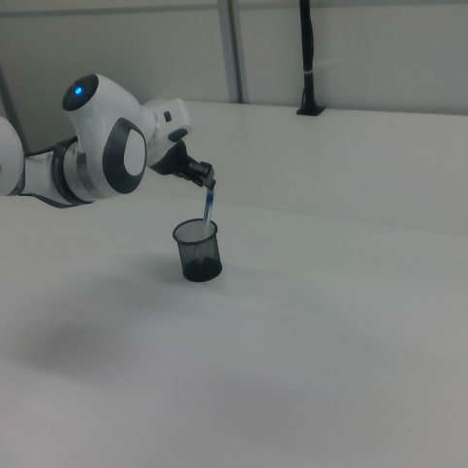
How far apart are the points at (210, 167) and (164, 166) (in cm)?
8.6
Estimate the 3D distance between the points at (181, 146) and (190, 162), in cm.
3.6
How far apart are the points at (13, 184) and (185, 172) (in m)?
0.41
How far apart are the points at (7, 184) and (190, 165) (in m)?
0.41
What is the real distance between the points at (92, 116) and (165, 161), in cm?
18.3
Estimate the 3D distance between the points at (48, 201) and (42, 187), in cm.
3.8
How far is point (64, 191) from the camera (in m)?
0.91
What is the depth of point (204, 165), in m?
1.06
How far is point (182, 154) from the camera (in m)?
1.03
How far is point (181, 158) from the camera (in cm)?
103.4
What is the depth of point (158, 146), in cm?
97.1
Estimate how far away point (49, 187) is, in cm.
90.5
